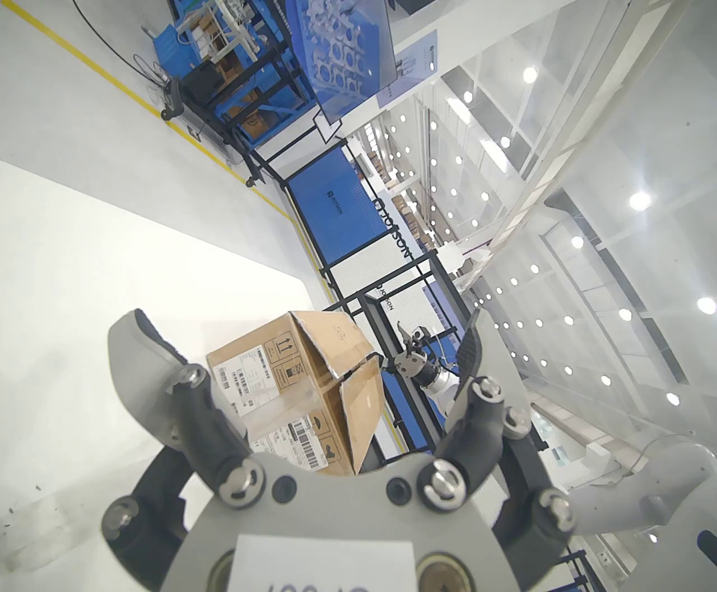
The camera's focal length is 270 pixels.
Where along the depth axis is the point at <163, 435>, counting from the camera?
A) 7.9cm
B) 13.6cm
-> A) 7.9cm
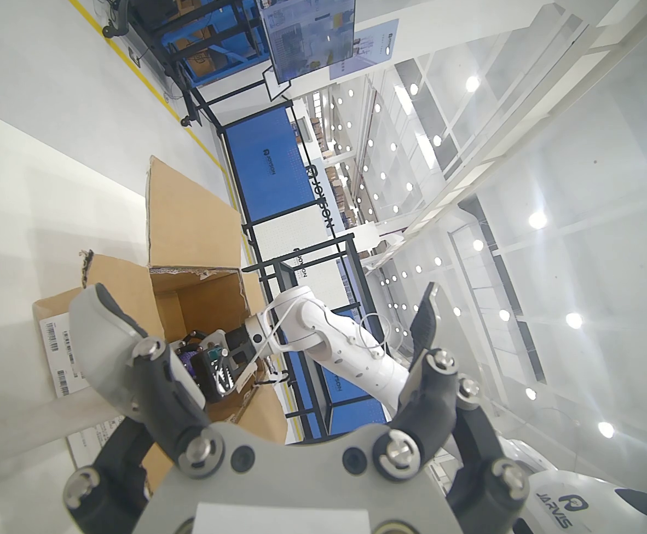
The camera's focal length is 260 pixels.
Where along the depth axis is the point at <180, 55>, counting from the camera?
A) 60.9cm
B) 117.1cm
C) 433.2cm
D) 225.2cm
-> D) 225.2cm
